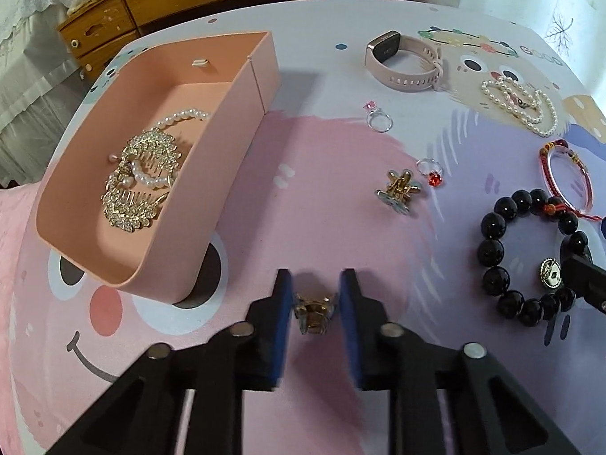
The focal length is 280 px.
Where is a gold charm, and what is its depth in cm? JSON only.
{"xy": [400, 189], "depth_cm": 13.4}
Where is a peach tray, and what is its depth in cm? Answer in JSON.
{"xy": [155, 261], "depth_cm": 9.9}
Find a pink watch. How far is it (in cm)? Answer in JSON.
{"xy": [383, 48], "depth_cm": 18.9}
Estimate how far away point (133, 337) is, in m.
0.121
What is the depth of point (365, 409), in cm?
10.0
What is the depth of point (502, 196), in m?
0.140
